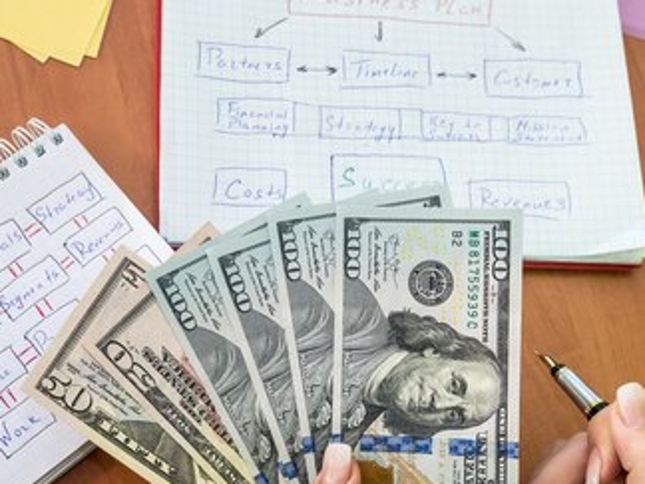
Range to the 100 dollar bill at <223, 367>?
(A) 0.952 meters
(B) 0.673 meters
(B) 0.673 meters
